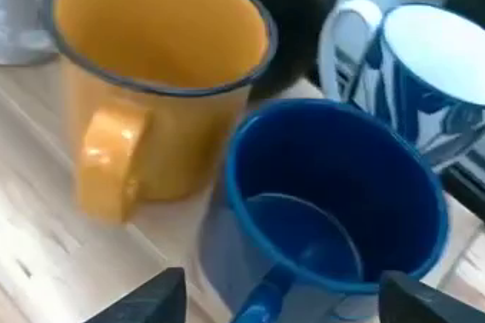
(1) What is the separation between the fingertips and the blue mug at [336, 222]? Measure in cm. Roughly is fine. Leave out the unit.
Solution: 17
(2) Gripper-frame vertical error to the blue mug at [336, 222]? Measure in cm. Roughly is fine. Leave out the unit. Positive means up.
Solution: -5
